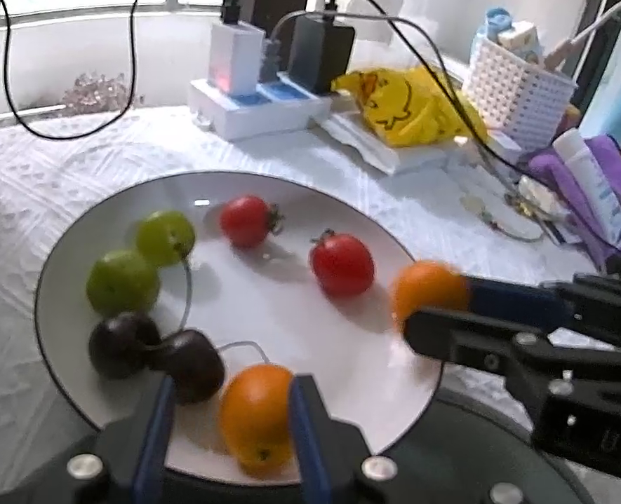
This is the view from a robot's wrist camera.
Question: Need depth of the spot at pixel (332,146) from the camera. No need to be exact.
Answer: 36cm

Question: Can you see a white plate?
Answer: Yes

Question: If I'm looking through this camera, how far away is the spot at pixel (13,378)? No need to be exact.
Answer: 14cm

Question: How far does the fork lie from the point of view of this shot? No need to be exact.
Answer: This image doesn't seem to have a fork in it.

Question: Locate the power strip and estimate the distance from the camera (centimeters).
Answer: (259,109), 33cm

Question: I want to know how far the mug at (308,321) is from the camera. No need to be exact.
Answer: I don't see the mug anywhere in the frame.

